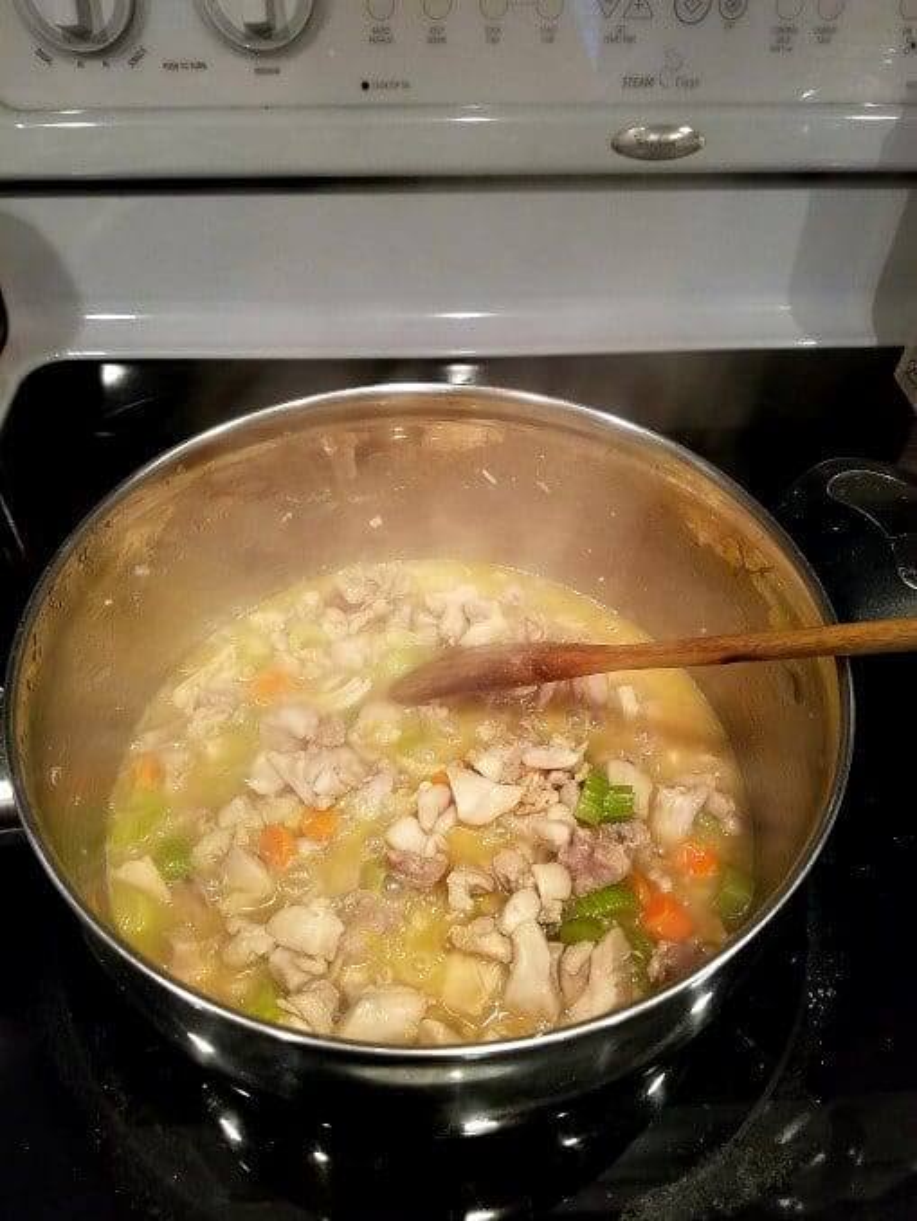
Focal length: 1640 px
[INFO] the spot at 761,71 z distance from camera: 613 millimeters
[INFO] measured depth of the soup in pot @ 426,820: 636 millimeters
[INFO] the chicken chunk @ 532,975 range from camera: 576 millimeters
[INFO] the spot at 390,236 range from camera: 665 millimeters
